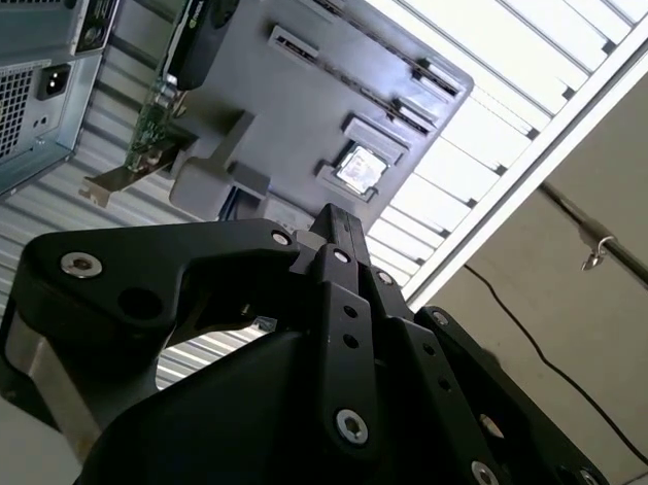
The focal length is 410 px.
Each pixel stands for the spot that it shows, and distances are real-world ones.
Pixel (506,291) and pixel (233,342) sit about 124.2 cm from each other.
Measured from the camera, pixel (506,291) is 146.4 cm away.
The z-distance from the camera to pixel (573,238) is 134.5 cm.
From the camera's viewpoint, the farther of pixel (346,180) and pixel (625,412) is pixel (625,412).
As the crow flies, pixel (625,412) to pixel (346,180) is 218.1 cm.
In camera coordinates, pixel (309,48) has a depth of 29.7 cm.
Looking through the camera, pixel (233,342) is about 48.7 cm away.
